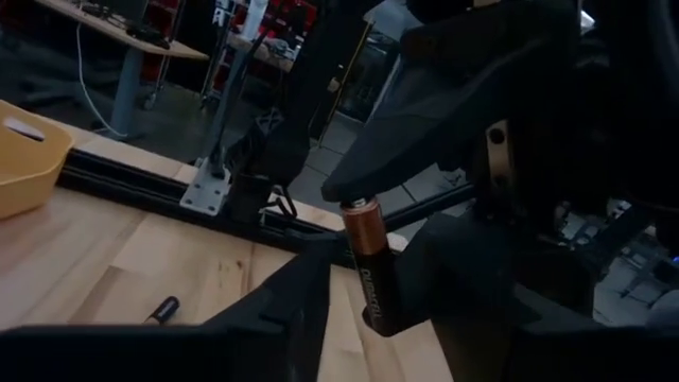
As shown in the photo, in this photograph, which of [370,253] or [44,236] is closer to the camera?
[370,253]

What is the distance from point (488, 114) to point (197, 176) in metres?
0.51

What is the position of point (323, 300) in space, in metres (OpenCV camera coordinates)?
(-0.005, 0.028, 0.089)

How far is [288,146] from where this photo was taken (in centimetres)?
41.9

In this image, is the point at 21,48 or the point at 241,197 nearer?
the point at 241,197

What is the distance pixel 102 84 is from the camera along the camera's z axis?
2.51 metres

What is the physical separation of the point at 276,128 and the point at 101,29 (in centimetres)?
208.5

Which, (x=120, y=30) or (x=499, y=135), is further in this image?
(x=120, y=30)

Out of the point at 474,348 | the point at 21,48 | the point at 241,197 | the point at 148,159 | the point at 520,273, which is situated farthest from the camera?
the point at 21,48

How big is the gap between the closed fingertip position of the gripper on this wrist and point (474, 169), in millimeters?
64

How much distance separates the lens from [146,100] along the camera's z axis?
2.88 m

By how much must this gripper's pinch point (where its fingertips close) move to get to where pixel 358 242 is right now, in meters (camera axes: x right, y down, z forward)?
(-0.006, -0.006, -0.018)

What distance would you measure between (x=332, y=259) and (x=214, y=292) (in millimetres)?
196

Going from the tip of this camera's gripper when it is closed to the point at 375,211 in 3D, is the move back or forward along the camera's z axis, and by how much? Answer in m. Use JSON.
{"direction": "back", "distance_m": 0.020}

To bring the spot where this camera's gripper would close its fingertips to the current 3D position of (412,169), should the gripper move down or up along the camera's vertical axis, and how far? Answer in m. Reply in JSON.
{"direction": "up", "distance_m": 0.026}

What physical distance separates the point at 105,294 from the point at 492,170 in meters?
0.34

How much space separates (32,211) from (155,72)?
2.99 m

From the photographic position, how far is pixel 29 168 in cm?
37.9

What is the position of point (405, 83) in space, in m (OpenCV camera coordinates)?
(0.021, -0.037, 0.115)

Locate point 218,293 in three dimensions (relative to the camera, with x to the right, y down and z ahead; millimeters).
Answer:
(-134, 107, 369)

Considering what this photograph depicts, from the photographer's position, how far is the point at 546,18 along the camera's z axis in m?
0.09

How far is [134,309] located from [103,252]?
8.5 centimetres

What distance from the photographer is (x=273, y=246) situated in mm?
494

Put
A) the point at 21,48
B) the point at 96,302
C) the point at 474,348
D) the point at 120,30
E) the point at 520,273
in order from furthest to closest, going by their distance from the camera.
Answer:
the point at 21,48 > the point at 120,30 > the point at 96,302 > the point at 520,273 > the point at 474,348

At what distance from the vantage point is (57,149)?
14.70 inches

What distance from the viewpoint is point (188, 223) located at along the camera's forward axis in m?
0.46

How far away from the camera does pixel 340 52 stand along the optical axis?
1.275 ft
